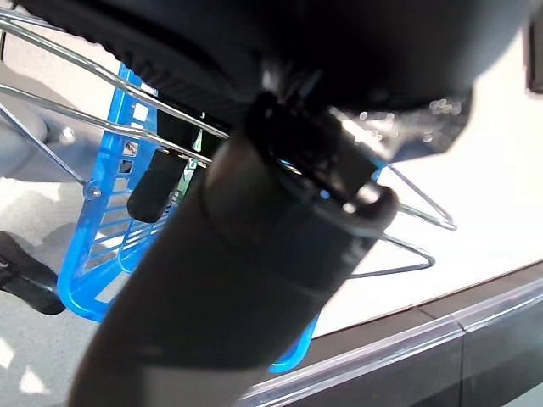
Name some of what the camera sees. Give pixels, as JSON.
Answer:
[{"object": "thin wire handle", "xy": [417, 212]}]

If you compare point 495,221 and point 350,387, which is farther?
point 495,221

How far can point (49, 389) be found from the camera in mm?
452

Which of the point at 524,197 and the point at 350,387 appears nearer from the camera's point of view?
the point at 350,387

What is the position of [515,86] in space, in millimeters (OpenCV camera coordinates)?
(600, -320, 622)

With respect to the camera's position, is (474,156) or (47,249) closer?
(47,249)

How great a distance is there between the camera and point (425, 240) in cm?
61.3

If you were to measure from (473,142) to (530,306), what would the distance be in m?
0.42

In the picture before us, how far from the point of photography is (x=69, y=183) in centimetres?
42.6

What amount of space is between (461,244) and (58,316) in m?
0.87

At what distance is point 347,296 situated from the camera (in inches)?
22.75

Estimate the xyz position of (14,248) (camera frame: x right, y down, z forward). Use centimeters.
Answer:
(-41.7, 5.4, 41.3)

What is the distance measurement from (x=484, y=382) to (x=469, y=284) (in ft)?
0.74

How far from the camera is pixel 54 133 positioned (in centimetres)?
40.9

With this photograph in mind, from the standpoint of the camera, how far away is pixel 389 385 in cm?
49.7

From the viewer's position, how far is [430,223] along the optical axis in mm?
611

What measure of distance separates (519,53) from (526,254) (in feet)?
1.73

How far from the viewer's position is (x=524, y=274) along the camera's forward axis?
72.0cm
